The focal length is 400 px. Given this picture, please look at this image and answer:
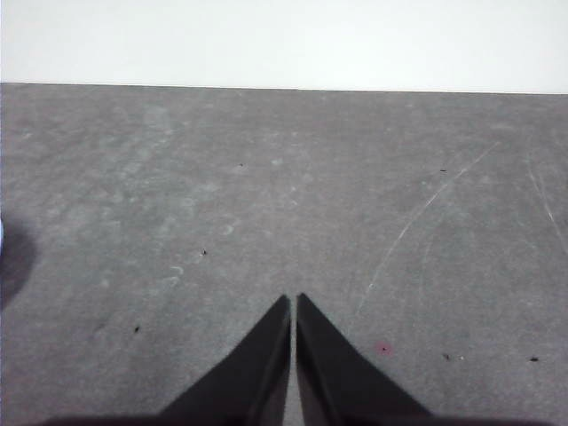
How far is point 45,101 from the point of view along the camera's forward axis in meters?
0.625

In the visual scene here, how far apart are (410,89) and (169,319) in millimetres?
570

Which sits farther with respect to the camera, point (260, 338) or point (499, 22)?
point (499, 22)

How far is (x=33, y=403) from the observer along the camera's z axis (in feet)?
0.706

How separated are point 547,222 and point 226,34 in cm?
52.7

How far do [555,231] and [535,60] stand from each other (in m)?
0.417

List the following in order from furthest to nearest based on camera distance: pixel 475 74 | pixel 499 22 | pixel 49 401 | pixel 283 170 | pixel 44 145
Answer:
pixel 475 74 > pixel 499 22 > pixel 44 145 > pixel 283 170 > pixel 49 401

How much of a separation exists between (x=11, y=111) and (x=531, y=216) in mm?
681

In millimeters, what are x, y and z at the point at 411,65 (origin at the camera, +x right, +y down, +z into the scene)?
(196, -239, 654)

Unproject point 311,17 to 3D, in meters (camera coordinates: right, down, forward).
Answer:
(0.031, -0.302, 0.623)

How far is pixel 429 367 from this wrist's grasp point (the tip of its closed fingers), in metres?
0.152

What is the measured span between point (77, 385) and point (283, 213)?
0.208 meters

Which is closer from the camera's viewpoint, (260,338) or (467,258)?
(260,338)

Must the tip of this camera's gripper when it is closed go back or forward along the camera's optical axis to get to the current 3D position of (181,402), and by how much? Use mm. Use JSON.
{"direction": "back", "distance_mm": 53}

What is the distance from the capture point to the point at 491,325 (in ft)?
0.864

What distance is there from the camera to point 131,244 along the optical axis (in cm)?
33.1

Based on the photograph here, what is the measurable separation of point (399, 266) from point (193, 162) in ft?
0.865

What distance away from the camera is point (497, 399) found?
220 millimetres

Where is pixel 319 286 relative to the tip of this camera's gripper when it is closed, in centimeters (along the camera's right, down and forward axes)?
(1.9, 2.5, 16.9)

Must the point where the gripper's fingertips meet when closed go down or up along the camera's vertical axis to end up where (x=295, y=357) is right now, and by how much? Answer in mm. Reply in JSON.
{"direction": "down", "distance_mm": 56}

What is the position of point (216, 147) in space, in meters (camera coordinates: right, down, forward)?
(-0.091, -0.078, 0.489)

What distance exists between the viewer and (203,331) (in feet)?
0.843

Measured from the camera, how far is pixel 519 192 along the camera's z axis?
40.5 centimetres

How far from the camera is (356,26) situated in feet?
2.056

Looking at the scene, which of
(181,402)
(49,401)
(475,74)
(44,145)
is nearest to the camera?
(181,402)

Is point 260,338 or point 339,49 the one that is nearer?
point 260,338

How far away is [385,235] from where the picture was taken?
0.343 m
